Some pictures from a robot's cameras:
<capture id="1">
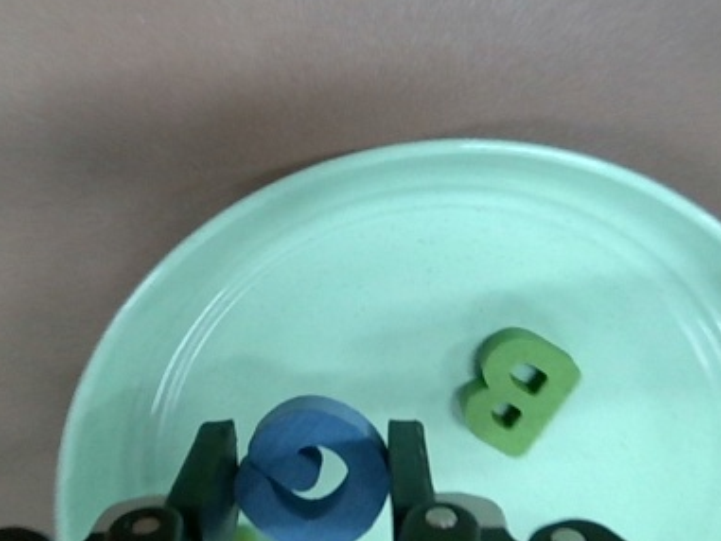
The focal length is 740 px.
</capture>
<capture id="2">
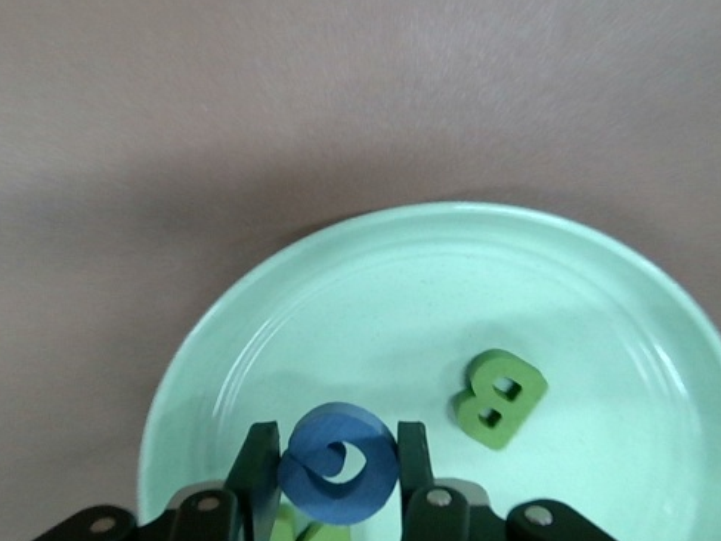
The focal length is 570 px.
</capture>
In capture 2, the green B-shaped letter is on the right.
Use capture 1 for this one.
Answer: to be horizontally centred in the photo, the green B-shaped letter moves left.
